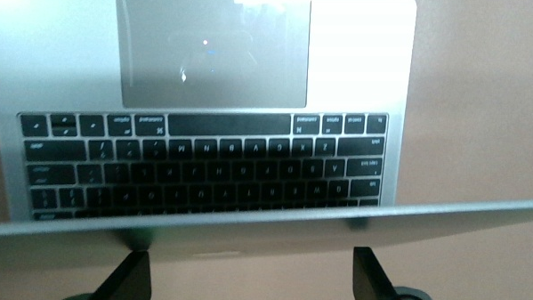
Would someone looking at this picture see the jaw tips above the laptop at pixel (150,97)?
no
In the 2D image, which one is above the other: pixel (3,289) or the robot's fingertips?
the robot's fingertips
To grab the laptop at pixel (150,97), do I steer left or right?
left
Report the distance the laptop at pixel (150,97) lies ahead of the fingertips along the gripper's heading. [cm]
9.2
